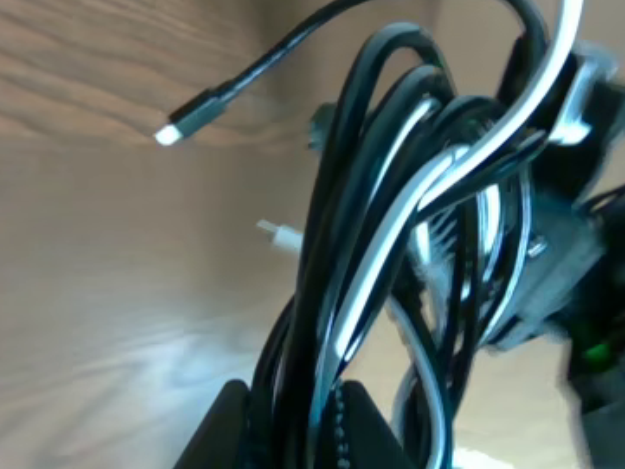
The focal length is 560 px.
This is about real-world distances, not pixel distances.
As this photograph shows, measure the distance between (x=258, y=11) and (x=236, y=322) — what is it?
30.9 centimetres

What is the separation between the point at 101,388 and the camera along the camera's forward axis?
1.390ft

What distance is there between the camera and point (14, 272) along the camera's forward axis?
0.32 meters

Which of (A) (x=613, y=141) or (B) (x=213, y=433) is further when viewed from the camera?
(A) (x=613, y=141)

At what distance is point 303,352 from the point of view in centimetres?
8.4

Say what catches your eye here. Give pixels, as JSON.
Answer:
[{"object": "white cable", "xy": [565, 6]}]

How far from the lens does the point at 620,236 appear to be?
0.29 meters

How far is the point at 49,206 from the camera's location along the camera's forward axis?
0.33 metres

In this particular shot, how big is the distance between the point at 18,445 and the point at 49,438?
2.7 centimetres

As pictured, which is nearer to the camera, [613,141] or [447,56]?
[613,141]

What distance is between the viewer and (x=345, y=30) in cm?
63.7

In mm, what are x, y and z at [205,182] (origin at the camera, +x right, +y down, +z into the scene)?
(-91, -44, 472)

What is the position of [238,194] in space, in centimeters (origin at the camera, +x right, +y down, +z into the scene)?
(-7.0, -3.7, 52.3)

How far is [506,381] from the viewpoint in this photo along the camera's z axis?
3.169 ft

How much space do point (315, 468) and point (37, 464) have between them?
393mm

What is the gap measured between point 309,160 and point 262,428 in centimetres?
58.3

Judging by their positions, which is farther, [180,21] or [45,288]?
[180,21]

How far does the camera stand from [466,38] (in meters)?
0.93
